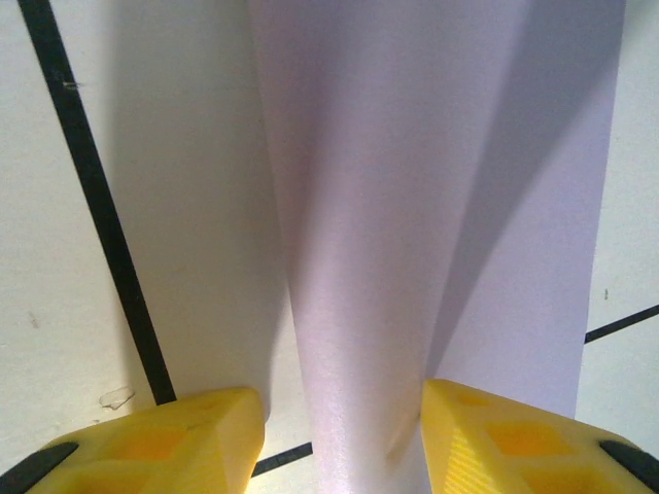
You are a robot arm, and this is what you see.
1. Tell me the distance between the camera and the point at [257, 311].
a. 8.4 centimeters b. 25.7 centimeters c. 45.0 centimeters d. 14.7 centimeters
a. 8.4 centimeters
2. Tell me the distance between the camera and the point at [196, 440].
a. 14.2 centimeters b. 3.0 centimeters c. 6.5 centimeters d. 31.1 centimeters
c. 6.5 centimeters
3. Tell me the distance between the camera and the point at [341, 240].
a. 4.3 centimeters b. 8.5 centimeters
b. 8.5 centimeters
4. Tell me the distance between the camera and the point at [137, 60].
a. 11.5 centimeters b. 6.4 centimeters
b. 6.4 centimeters
